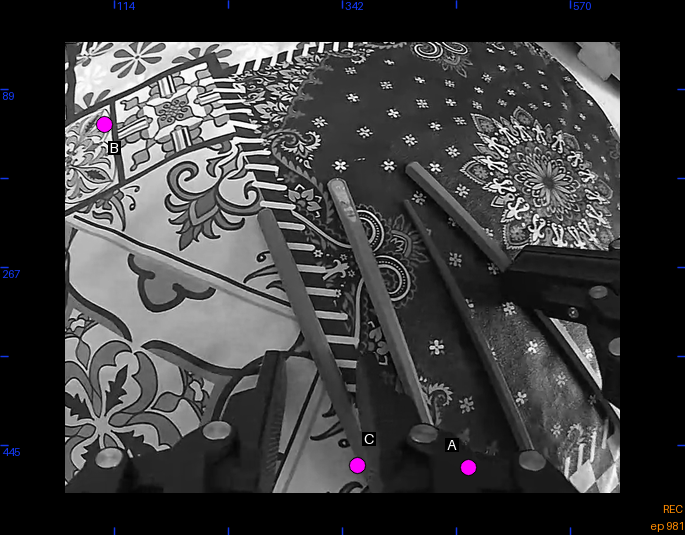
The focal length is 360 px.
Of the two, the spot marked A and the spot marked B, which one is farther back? spot marked B
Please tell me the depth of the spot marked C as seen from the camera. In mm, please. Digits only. 116
